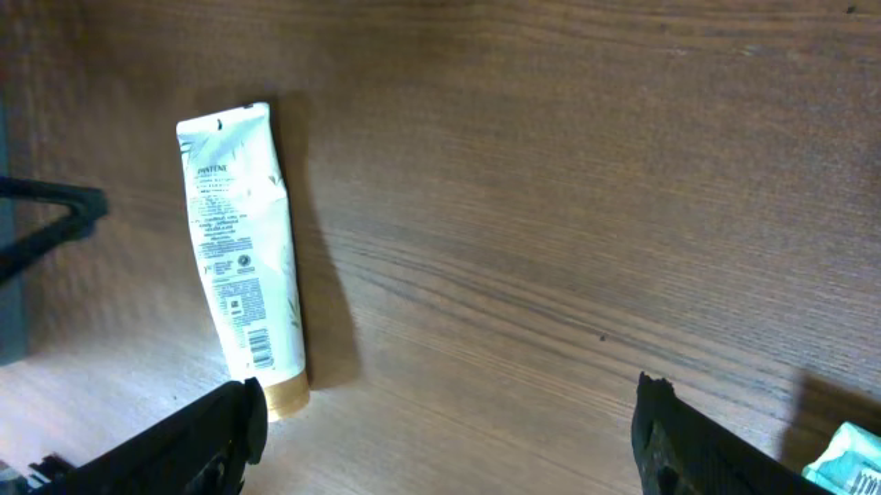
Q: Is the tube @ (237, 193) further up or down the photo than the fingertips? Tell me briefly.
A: In the photo, the tube @ (237, 193) appears further up.
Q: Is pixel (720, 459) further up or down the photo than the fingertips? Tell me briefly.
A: In the photo, pixel (720, 459) appears further down.
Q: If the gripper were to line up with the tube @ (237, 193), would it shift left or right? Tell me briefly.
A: Left!
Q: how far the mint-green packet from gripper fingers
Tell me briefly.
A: The fingertips are 21.4 cm from the mint-green packet.
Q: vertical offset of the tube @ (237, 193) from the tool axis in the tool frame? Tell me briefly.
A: You'd move 2.3 cm down.
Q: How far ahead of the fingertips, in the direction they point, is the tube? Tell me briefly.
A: Roughly 22.1 cm ahead of the tips.
